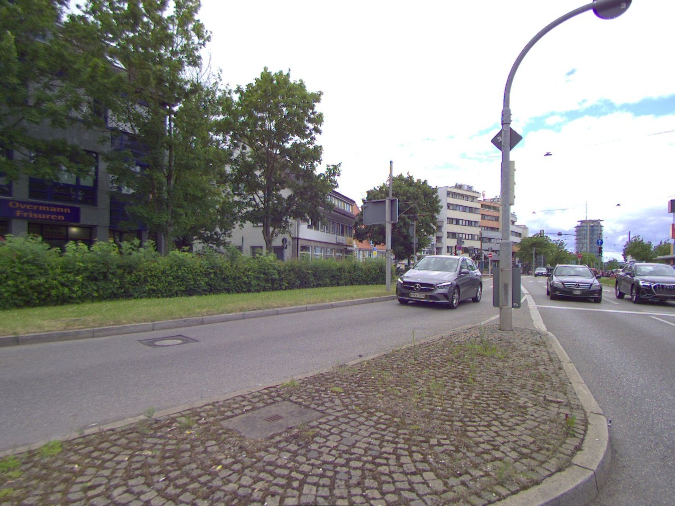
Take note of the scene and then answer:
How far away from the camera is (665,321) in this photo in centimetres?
1031

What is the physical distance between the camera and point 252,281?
1638cm

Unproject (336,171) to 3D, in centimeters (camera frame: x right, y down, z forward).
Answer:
(-6, -569, 3024)

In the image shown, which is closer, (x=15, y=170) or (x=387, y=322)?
(x=387, y=322)

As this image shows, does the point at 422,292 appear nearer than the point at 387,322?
No

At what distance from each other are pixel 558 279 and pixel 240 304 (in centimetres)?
1318

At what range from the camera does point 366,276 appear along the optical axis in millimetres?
24283

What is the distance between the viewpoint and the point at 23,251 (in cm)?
994

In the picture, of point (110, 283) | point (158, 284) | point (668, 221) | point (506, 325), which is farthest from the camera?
point (668, 221)

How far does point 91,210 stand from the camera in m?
21.3

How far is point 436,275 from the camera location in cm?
1242

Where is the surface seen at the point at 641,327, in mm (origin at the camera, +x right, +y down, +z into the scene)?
(6746, 1579, 9428)

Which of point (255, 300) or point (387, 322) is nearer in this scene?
point (387, 322)

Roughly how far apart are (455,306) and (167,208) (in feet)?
48.4

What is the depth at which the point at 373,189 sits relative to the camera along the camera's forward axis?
1596 inches

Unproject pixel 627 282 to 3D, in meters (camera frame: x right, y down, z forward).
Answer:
(11.83, 1.15, 17.30)

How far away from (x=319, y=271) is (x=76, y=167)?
1117 centimetres

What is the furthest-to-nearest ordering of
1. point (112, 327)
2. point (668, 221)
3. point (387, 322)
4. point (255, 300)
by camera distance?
1. point (668, 221)
2. point (255, 300)
3. point (387, 322)
4. point (112, 327)

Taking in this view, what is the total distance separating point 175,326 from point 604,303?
544 inches

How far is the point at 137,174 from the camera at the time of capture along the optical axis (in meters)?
19.7

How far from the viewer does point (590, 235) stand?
41559mm

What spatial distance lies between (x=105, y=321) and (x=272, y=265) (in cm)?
1050

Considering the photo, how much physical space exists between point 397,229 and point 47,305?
120 ft
